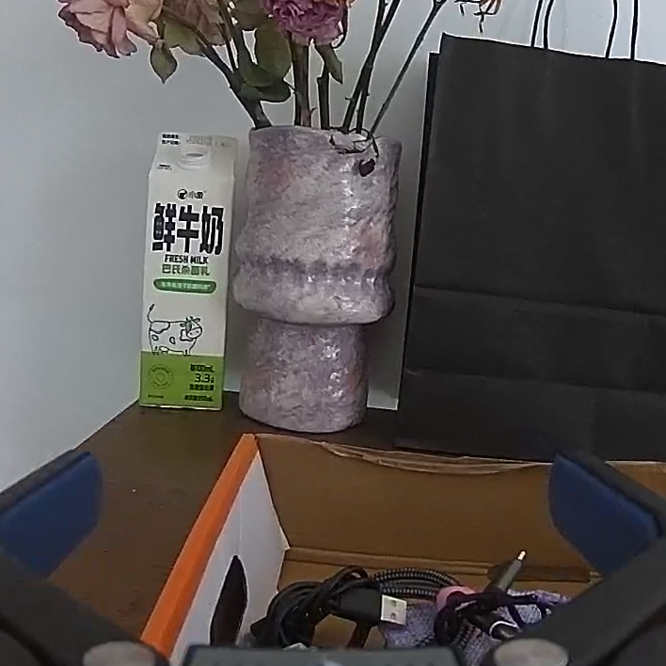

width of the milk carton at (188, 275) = 7 cm
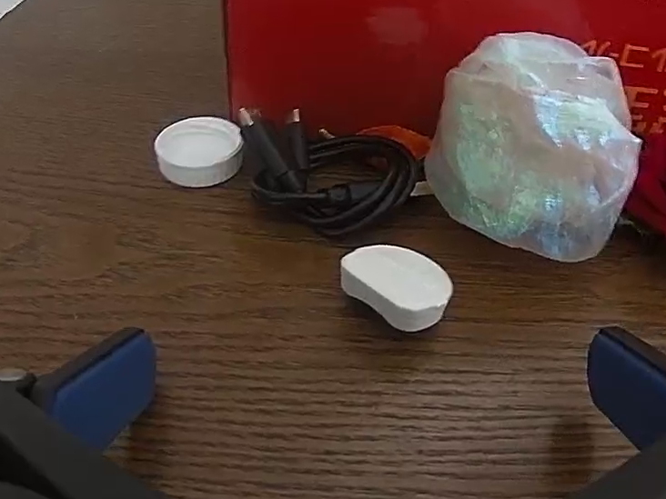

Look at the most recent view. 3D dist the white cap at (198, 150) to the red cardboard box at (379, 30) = 7 cm
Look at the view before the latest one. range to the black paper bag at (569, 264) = 52 cm
